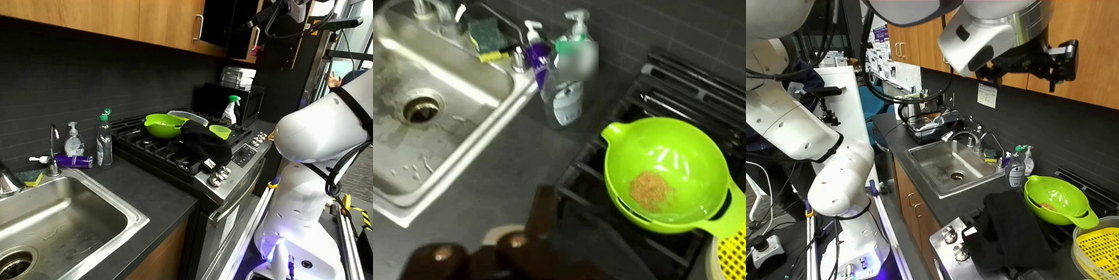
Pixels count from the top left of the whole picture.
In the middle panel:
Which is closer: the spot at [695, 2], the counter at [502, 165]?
Pretty sure it's the spot at [695, 2].
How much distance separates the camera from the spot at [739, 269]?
Looks like 594 mm.
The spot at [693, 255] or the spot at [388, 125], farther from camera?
The spot at [388, 125] is further.
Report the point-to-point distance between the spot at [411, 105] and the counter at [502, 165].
It's about 340 mm.
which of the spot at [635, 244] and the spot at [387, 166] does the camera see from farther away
It's the spot at [387, 166].
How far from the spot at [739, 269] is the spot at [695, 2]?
About 448 mm apart.
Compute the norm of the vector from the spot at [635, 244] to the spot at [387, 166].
Roughly 585 mm.
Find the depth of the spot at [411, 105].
Close to 1053 mm.
